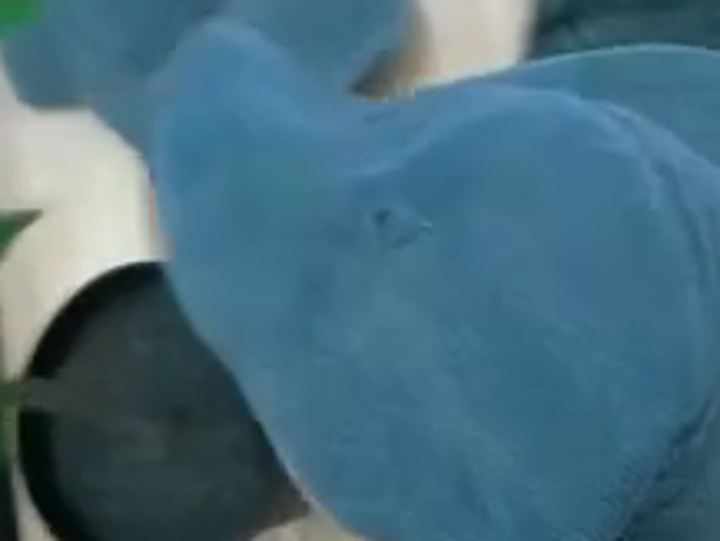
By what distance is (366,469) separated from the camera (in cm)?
9.9

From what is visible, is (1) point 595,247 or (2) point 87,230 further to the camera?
(2) point 87,230

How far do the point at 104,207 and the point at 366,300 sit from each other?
19.18 inches

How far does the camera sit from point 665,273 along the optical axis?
10.2 cm

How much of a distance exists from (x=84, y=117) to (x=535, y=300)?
51.9 centimetres

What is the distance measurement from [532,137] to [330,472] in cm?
3.7

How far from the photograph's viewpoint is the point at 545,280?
0.101 m

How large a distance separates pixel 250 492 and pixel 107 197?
222 millimetres

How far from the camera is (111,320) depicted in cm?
44.3

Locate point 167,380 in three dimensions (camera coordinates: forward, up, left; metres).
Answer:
(0.430, -0.044, 0.075)

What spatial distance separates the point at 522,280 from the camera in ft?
0.330

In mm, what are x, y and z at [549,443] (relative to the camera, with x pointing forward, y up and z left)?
(95, -16, -17)

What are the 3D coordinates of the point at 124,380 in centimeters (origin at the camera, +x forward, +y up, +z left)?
(43.7, -4.5, 9.3)

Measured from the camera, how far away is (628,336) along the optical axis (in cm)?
10.0

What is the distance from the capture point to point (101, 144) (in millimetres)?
579

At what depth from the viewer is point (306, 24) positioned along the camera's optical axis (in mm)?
512

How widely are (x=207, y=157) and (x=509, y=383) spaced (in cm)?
3.8

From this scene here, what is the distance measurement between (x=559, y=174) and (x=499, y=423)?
2.5 centimetres

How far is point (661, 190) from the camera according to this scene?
0.104m
